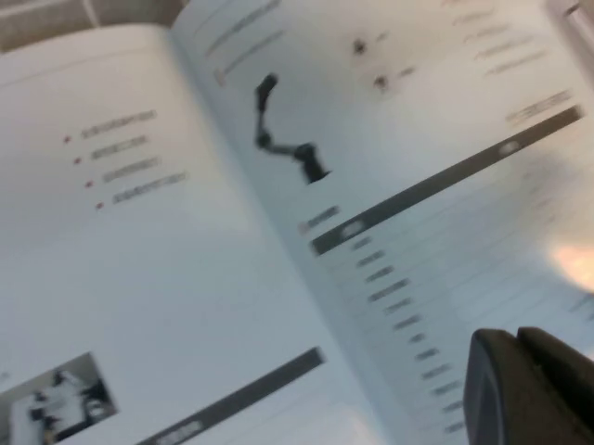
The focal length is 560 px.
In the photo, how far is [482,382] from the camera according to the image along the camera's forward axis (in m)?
0.10

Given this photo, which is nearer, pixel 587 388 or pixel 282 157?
pixel 587 388

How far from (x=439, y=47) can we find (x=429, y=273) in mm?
105

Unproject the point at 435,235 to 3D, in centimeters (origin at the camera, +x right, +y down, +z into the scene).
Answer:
(6.2, 0.3, 24.4)

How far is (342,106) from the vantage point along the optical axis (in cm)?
25.6

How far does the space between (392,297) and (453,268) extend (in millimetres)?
29

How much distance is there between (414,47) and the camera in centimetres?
26.0

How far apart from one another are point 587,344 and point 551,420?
0.614 ft

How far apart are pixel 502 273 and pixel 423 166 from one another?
0.06 m

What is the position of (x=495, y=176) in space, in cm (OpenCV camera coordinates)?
(8.9, -2.3, 24.9)

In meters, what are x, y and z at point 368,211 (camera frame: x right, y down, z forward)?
(0.033, -0.008, 0.247)

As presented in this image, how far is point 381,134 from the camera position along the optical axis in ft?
0.83

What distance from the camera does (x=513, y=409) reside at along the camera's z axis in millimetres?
80

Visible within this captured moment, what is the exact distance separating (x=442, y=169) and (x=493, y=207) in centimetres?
2.8

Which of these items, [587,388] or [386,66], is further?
[386,66]

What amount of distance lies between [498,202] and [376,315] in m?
0.07

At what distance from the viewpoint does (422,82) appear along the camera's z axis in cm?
25.7

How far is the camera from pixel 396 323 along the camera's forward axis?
240 mm

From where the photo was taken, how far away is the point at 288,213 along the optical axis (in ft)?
0.83

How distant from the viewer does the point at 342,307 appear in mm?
244

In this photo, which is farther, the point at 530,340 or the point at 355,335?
the point at 355,335
